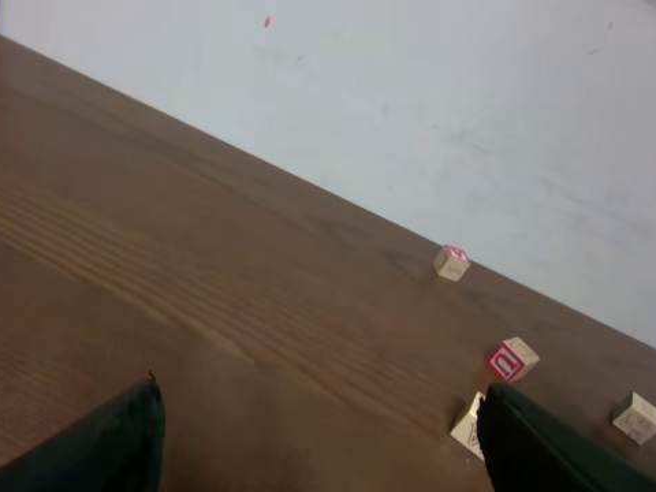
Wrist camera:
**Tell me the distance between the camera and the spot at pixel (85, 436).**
About 6.8 centimeters.

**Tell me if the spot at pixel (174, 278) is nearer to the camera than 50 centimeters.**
Yep.

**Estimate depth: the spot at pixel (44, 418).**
About 22.6 centimeters.

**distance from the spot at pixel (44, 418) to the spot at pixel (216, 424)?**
About 9.0 centimeters.

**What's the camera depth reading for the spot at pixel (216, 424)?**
About 26.3 centimeters.

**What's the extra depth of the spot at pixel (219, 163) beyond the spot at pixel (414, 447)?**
About 23.0 centimeters.

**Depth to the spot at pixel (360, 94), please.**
About 54.2 centimeters.

